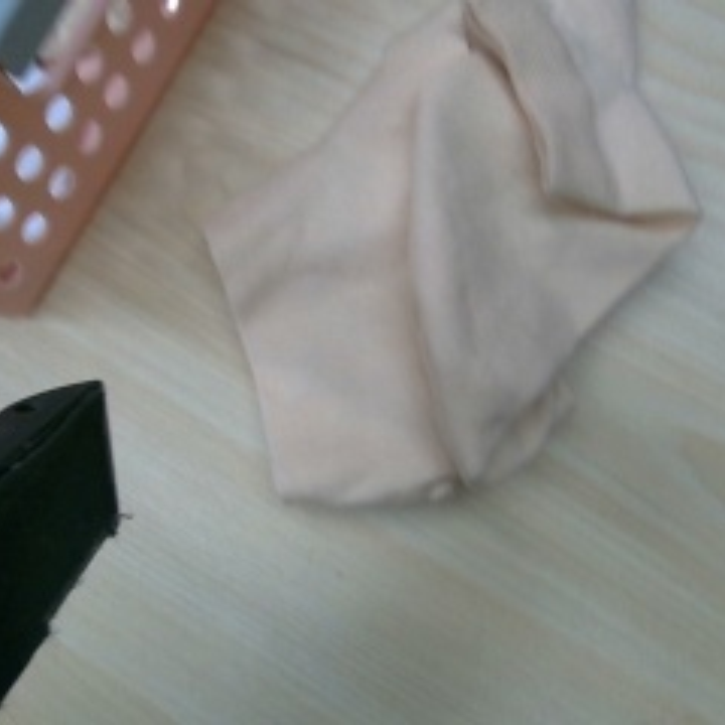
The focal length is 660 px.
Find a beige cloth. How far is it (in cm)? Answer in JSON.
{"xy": [427, 258], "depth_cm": 19.4}
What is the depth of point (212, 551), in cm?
19.7
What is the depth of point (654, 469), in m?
0.185
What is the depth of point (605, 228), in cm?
18.9
